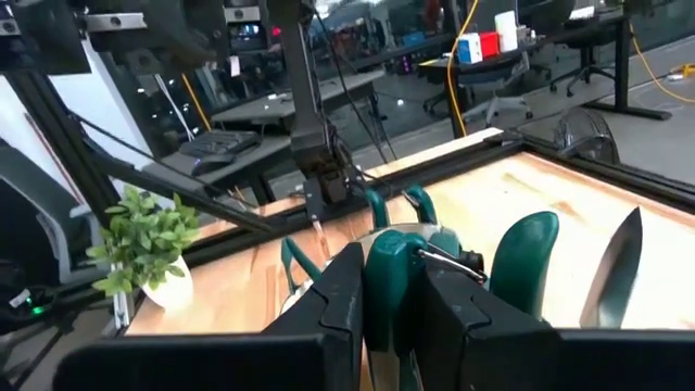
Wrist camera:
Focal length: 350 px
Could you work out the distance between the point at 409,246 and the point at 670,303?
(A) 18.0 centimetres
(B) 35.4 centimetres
(B)
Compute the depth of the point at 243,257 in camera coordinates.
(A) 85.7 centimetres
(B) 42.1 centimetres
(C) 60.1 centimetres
(C)
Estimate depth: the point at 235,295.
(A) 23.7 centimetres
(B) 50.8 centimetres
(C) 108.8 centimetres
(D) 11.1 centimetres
(B)
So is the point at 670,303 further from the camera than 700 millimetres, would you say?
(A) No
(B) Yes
(A)
